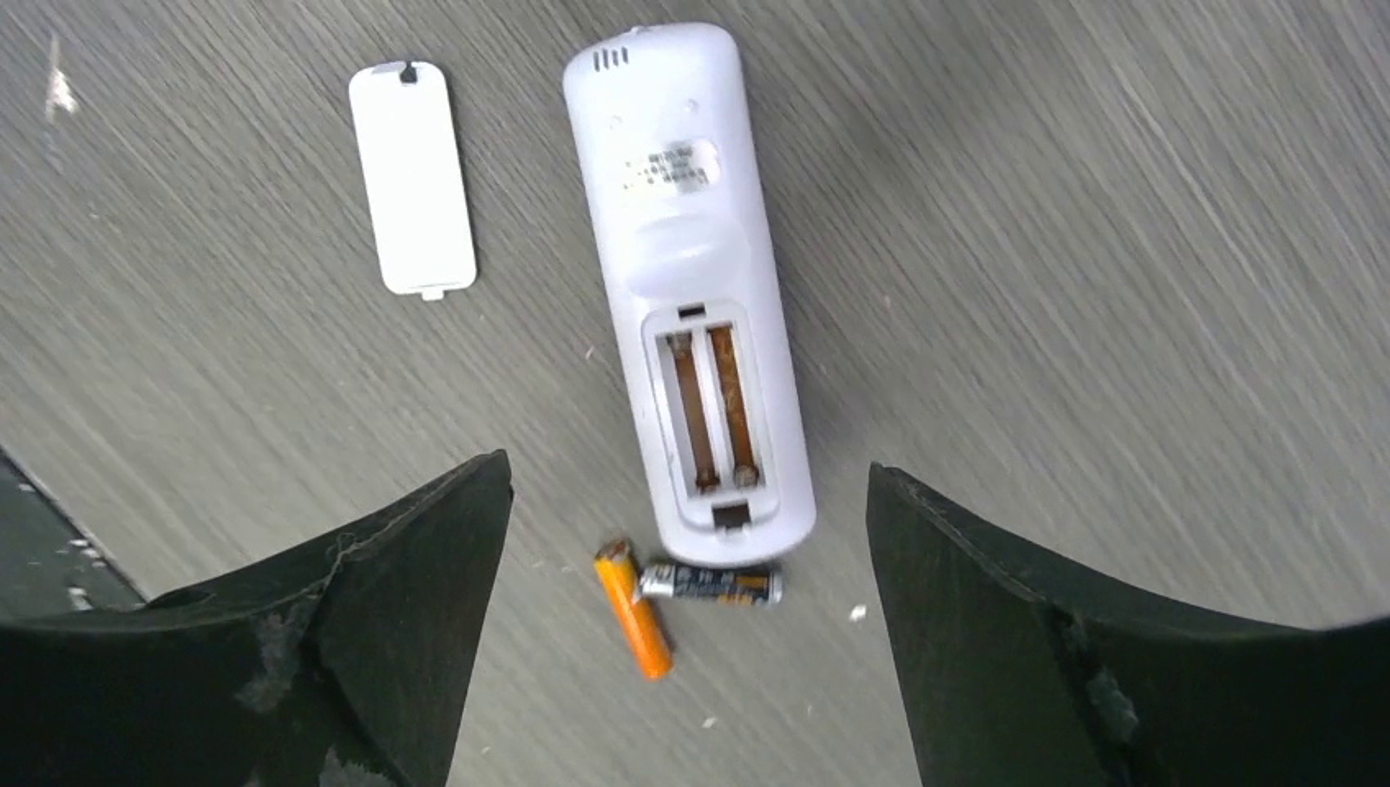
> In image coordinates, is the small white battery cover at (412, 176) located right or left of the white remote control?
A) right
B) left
B
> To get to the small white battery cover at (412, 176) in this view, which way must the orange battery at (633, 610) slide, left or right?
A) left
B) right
A
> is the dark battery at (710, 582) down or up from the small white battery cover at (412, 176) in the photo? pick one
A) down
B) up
A
